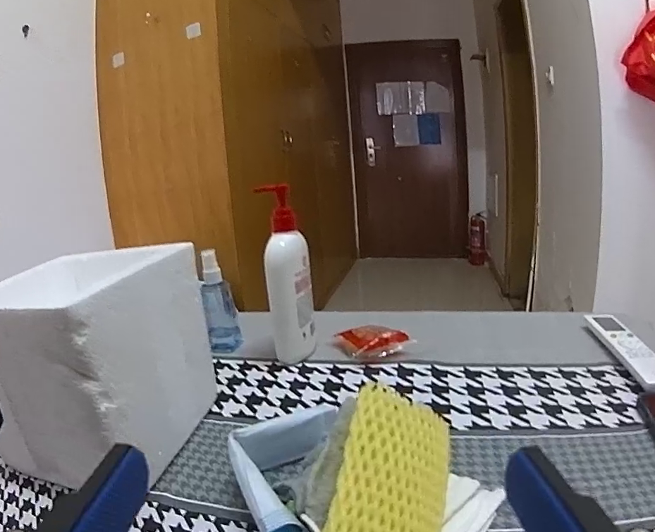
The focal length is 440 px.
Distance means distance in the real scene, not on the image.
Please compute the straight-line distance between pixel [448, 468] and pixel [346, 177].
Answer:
3.60 m
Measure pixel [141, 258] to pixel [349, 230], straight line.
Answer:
3.39 m
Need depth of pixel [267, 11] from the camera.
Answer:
1.86 m
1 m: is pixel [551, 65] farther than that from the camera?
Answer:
yes
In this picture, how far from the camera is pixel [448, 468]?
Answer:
0.23 m
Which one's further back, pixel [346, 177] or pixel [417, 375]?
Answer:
pixel [346, 177]
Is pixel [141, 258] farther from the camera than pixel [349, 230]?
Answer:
no
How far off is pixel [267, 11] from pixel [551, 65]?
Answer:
1.33 m
